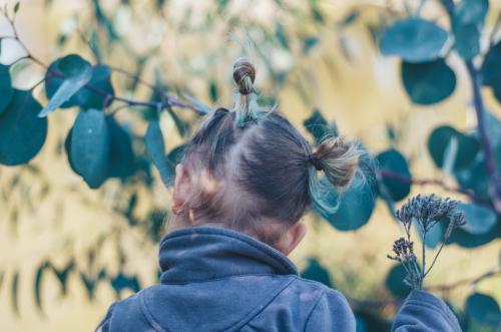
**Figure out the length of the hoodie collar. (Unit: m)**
0.14 m

